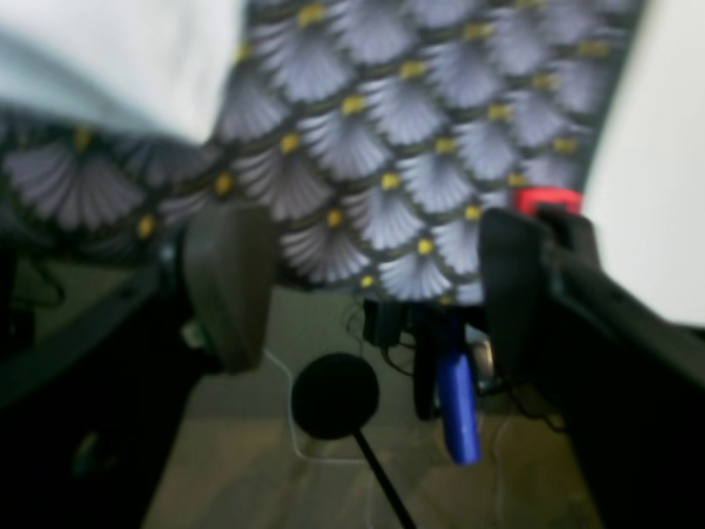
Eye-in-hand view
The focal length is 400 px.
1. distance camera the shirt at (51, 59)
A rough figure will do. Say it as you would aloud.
Ten centimetres
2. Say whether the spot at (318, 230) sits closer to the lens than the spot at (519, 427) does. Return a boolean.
True
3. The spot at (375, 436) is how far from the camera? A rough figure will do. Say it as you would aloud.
One hundred five centimetres
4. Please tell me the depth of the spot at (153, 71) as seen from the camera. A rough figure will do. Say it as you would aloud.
Eleven centimetres
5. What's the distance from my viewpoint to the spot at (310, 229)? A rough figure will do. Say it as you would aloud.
Fourteen centimetres
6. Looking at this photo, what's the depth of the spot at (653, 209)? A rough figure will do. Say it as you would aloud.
Nineteen centimetres
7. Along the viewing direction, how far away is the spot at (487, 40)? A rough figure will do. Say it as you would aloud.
Fourteen centimetres
